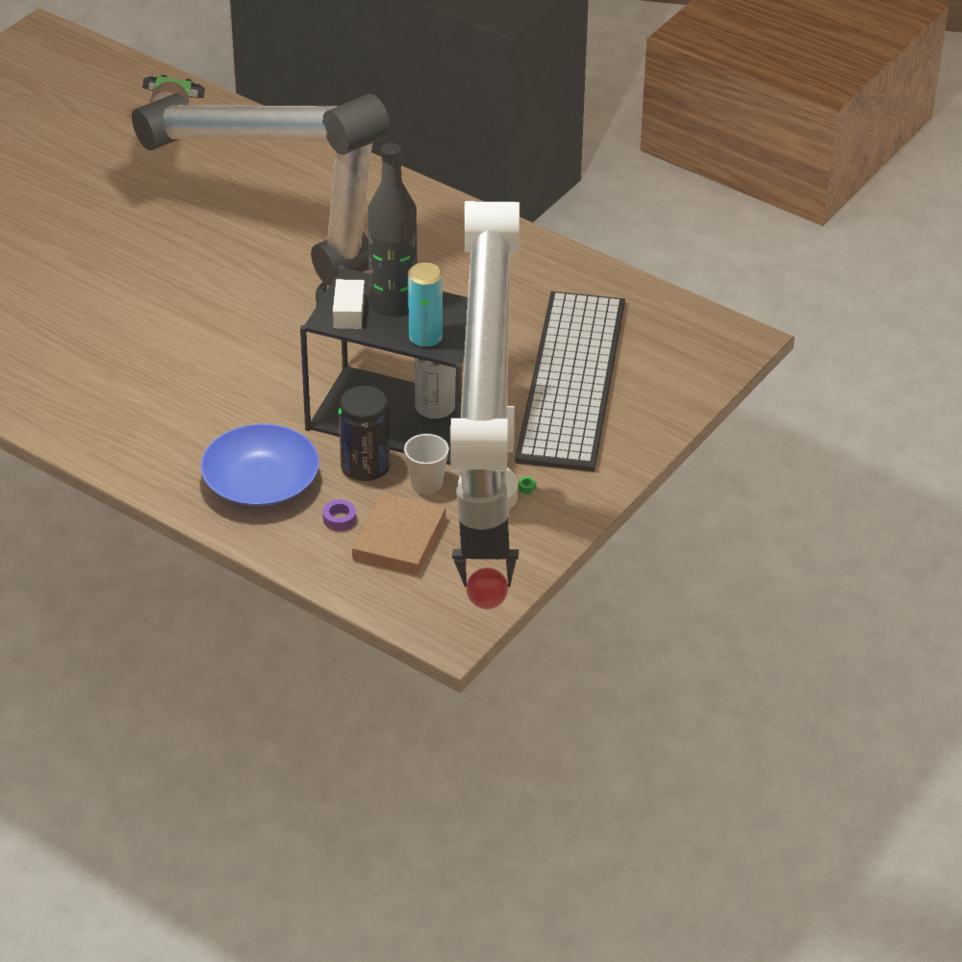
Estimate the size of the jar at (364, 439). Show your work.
Physical size ≈ 15.5 cm
Edge pixels: (363, 386), (365, 480)
Size in pixels = √((365 - 363)² + (480 - 386)²) = 94 px
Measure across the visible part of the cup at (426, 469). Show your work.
Physical size ≈ 9.5 cm
Edge pixels: (426, 434), (426, 493)
Size in pixels = 493 - 434 = 59 px
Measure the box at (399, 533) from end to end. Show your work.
Physical size ≈ 11.2 cm
Edge pixels: (364, 525), (433, 541)
Size in pixels = √((433 - 364)² + (541 - 525)²) = 71 px
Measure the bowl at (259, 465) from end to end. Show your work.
Physical size ≈ 18.6 cm
Edge pixels: (201, 465), (317, 465)
Size in pixels = 317 - 201 = 116 px
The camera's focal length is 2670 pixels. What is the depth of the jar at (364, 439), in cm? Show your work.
Distance = focal length × physical size / size in pixels = 2670 × 15.5 / 94 = 440.3 cm
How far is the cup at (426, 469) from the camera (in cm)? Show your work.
Distance = focal length × physical size / size in pixels = 2670 × 9.5 / 59 = 429.9 cm
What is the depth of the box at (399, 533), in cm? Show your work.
Distance = focal length × physical size / size in pixels = 2670 × 11.2 / 71 = 421.2 cm
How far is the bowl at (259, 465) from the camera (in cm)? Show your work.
Distance = focal length × physical size / size in pixels = 2670 × 18.6 / 116 = 428.1 cm
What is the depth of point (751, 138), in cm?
600.8
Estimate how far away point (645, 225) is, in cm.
603.5
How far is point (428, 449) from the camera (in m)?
4.266
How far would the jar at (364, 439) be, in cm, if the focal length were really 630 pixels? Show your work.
Distance = focal length × physical size / size in pixels = 630 × 15.5 / 94 = 103.9 cm
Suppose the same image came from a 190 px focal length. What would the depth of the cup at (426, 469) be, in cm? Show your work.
Distance = focal length × physical size / size in pixels = 190 × 9.5 / 59 = 30.6 cm
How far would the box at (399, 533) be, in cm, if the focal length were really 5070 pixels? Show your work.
Distance = focal length × physical size / size in pixels = 5070 × 11.2 / 71 = 799.8 cm
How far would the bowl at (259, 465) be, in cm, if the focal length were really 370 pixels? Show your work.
Distance = focal length × physical size / size in pixels = 370 × 18.6 / 116 = 59.3 cm
